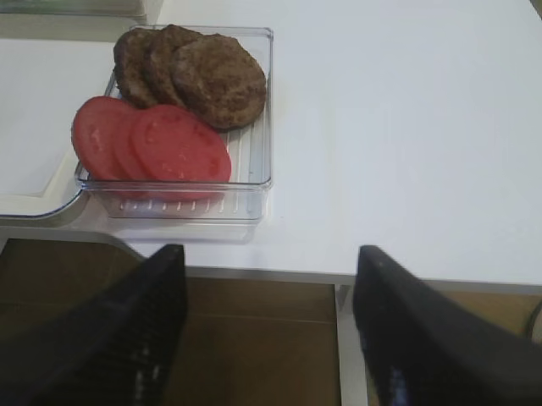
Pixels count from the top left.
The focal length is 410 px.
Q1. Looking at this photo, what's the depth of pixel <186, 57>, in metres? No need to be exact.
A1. 0.34 metres, roughly.

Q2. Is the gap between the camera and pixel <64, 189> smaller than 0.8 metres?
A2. Yes

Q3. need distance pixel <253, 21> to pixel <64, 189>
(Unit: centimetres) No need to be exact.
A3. Roughly 29 centimetres in a straight line.

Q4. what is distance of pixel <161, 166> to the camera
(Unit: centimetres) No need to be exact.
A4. Its depth is about 30 centimetres.

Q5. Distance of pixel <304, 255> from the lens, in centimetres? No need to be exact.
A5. Pixel <304, 255> sits about 31 centimetres away.

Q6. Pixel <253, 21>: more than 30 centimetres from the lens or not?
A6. Yes

